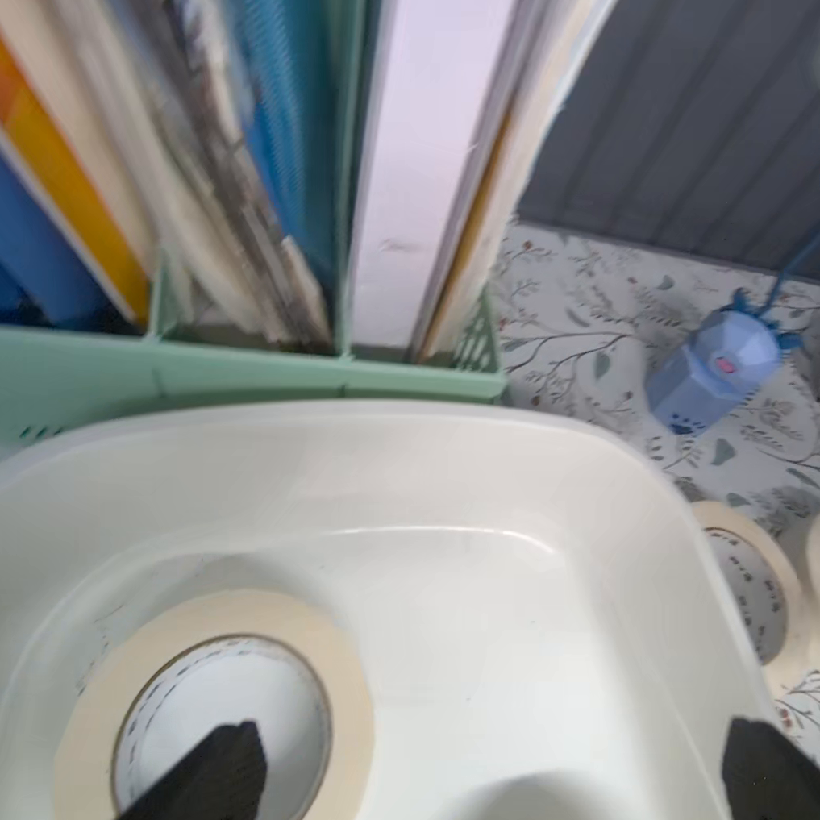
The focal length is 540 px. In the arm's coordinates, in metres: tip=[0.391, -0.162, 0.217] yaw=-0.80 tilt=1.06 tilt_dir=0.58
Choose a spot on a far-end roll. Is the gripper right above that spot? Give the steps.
Far-end roll: pixel (217, 618)
Where the gripper would land: (360, 784)
Offset right in the picture ~ -0.069 m
Offset up in the picture ~ 0.058 m
Picture right, in the arm's axes = (cos(yaw), sin(yaw)) = (cos(-0.80), sin(-0.80)) = (0.697, -0.717)
Picture up, in the arm's axes = (-sin(yaw), cos(yaw)) = (0.717, 0.697)
Move = offset right * picture right + offset up * picture up = -0.069 * (0.697, -0.717) + 0.058 * (0.717, 0.697) = (-0.007, 0.090) m
New position = tip + move = (0.391, -0.162) + (-0.007, 0.090) = (0.384, -0.072) m
Distance to move = sqrt((-0.007)**2 + 0.090**2) = 0.090 m
Lined up (within 0.02 m)? 0.090 >= 0.02, so no
